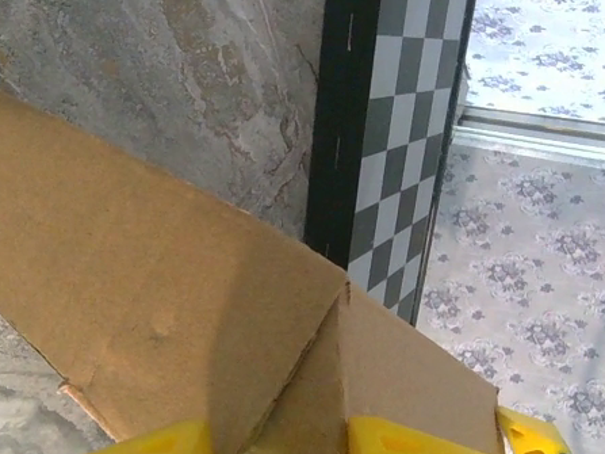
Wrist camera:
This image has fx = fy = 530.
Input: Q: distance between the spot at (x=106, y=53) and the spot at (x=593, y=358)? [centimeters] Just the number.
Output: 59.9
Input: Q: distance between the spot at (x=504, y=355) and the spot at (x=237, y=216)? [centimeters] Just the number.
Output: 61.4
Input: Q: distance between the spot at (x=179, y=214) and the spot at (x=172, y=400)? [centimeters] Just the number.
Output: 4.0
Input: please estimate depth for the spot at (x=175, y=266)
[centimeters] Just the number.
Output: 11.3
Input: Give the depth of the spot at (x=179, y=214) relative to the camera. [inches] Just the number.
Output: 4.6
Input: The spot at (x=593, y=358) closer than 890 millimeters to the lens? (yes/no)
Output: Yes
